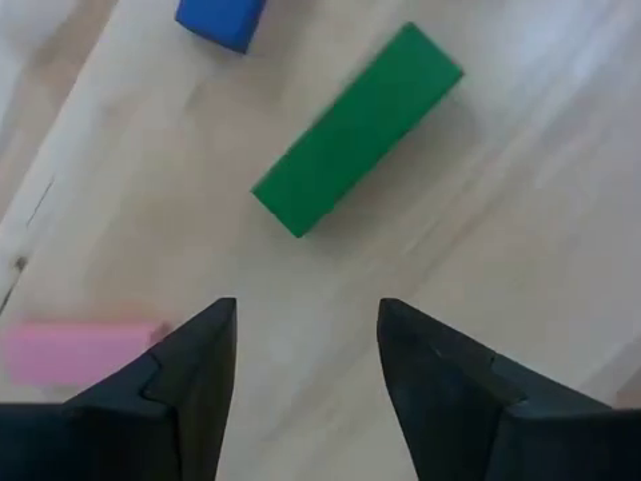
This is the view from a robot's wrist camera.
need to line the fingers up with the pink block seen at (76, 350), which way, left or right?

Left

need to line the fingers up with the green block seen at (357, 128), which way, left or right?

Right

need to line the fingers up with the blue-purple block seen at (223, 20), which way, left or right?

Left

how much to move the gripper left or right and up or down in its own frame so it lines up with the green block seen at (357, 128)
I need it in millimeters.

Right: 18 mm; up: 42 mm

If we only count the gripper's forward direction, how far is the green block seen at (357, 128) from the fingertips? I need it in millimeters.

Around 54 mm

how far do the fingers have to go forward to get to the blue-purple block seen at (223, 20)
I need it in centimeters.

Around 7.2 cm

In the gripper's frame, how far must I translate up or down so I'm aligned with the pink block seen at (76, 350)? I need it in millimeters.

Down: 62 mm

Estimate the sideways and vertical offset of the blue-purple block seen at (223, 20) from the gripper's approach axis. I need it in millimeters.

Left: 28 mm; up: 78 mm

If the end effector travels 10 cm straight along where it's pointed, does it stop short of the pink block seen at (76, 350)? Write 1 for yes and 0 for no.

0

